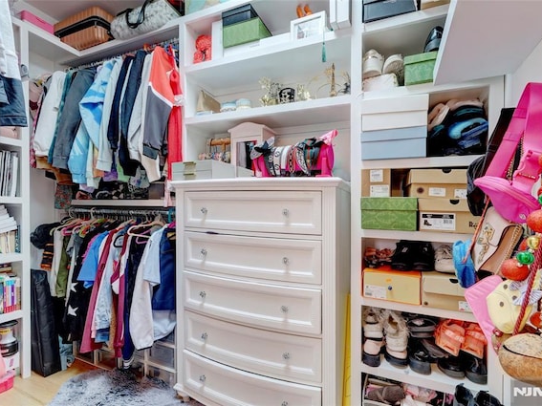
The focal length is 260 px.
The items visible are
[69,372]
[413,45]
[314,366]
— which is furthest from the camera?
[69,372]

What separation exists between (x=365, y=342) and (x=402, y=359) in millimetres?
162

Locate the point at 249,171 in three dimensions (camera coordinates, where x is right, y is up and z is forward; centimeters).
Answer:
(-13, 18, 152)

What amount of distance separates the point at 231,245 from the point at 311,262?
0.38 metres

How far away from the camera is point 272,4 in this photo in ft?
4.91

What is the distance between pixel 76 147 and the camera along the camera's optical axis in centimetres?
161

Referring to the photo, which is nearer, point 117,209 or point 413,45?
point 413,45

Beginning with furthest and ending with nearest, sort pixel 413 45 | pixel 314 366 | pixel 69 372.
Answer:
pixel 69 372
pixel 413 45
pixel 314 366

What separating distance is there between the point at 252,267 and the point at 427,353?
872mm

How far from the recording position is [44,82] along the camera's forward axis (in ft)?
5.93

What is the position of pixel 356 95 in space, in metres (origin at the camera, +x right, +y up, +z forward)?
(0.40, 0.51, 1.25)

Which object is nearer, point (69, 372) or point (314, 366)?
point (314, 366)

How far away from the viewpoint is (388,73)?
4.13ft

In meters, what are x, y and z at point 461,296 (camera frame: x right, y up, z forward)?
(0.76, -0.37, 1.07)

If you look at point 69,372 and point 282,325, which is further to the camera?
point 69,372

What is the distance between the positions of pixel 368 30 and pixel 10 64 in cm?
151

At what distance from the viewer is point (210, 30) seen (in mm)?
1658

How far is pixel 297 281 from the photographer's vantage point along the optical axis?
112 cm

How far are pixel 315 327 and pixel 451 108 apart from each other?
112cm

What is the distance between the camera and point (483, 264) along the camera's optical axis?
779 mm

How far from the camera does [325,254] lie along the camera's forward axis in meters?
1.09

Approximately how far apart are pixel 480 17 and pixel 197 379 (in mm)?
1789

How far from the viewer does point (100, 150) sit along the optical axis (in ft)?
5.16
